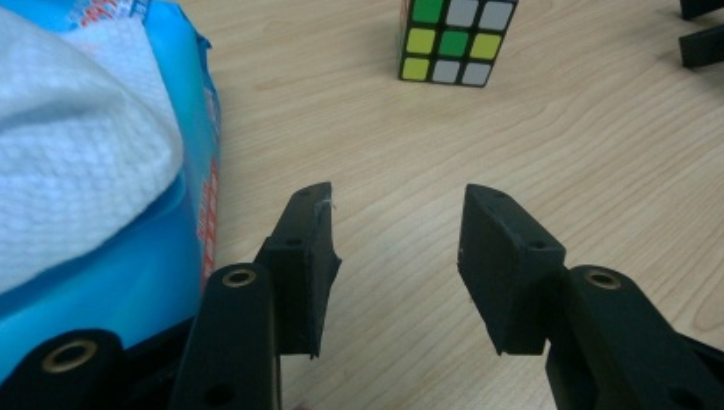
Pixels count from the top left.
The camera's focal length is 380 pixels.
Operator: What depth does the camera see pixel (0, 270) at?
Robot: 8.1 centimeters
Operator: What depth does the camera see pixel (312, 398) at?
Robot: 13.4 centimeters
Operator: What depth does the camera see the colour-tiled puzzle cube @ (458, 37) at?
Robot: 20.9 centimeters
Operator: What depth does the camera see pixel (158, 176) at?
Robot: 9.9 centimeters
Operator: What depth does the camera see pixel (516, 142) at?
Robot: 21.3 centimeters
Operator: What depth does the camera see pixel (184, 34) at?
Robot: 15.4 centimeters
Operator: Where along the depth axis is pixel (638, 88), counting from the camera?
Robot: 25.2 centimeters
